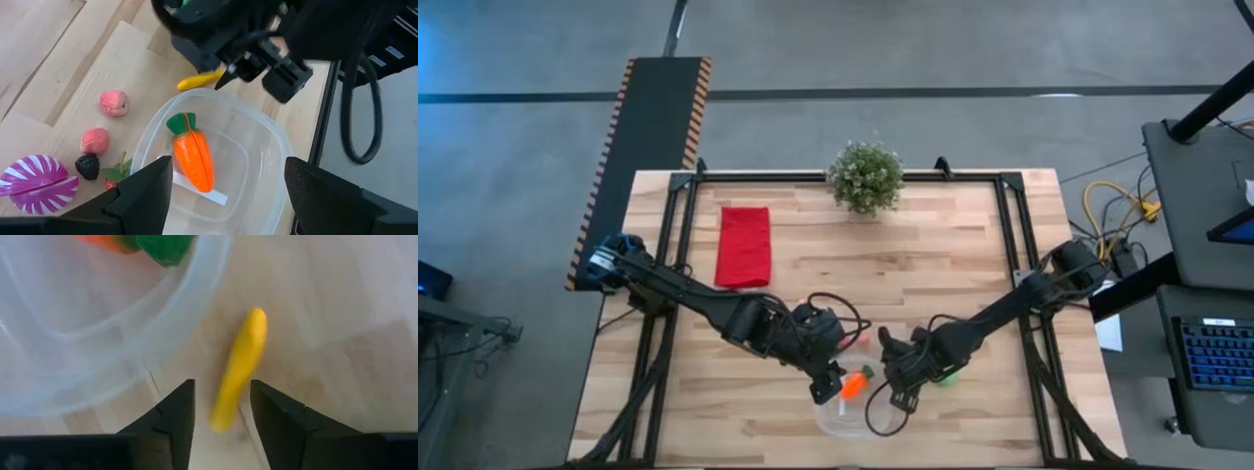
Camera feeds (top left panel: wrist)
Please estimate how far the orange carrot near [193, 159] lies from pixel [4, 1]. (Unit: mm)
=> 272 millimeters
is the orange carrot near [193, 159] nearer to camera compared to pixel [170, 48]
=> yes
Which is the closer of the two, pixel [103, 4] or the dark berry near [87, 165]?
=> the dark berry near [87, 165]
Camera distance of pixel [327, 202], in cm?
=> 7.5 centimeters
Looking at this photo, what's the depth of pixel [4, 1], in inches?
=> 10.7 inches
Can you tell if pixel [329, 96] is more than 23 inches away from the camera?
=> no
